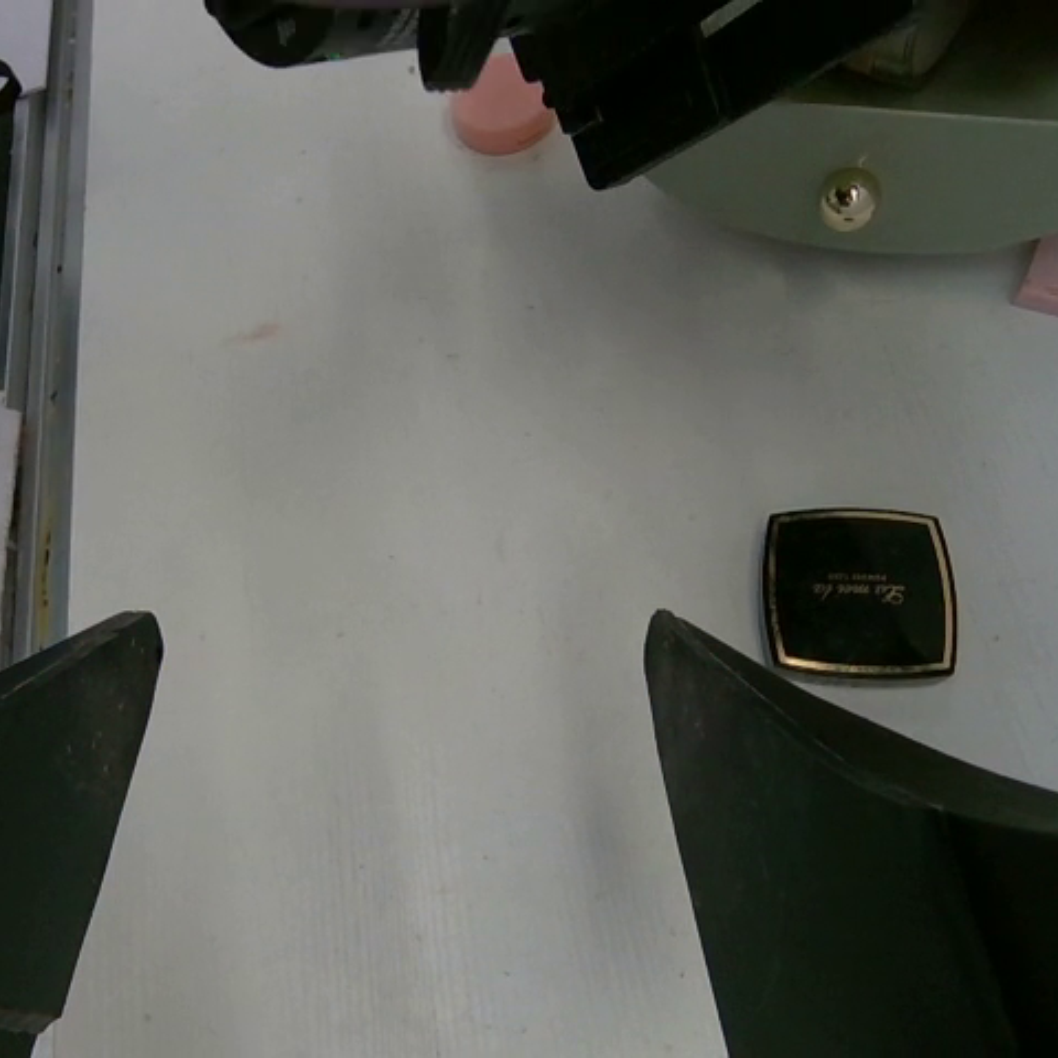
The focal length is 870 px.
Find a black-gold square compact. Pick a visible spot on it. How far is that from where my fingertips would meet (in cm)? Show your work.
Where the fingertips would meet: pixel (400, 638), depth ≈ 14.9 cm
Black-gold square compact: pixel (860, 585), depth ≈ 32.1 cm
Ahead = object depth - fingertip depth = 32.1 - 14.9 = 17.2 cm
Right of the fingertips ≈ 16.4 cm
Down from the fingertips ≈ 0.0 cm
Distance = sqrt(ahead^2 + right^2 + down^2) = sqrt(17.2^2 + 16.4^2 + 0.0^2) = 23.8 cm
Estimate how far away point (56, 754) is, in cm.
11.1
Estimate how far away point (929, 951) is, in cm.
6.7
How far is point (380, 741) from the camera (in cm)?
35.8
